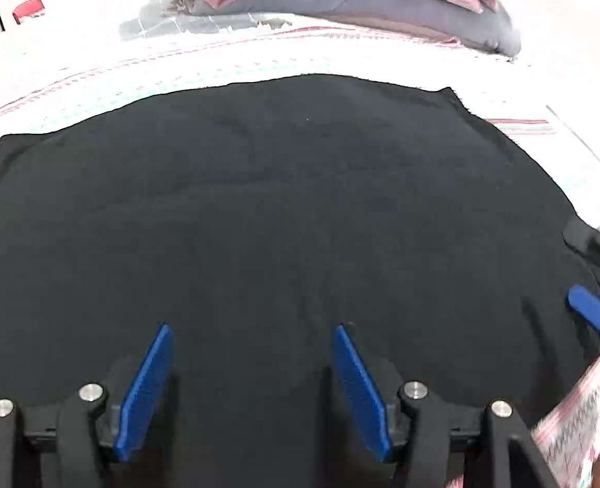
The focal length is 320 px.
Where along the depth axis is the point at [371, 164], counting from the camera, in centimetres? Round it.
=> 24 cm
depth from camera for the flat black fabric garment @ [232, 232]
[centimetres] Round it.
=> 19 cm
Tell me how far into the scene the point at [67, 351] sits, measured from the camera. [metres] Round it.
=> 0.14 m
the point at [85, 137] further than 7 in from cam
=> yes
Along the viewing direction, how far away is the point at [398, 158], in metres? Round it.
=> 0.25 m
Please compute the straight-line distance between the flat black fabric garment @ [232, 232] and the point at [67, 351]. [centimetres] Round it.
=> 12 cm
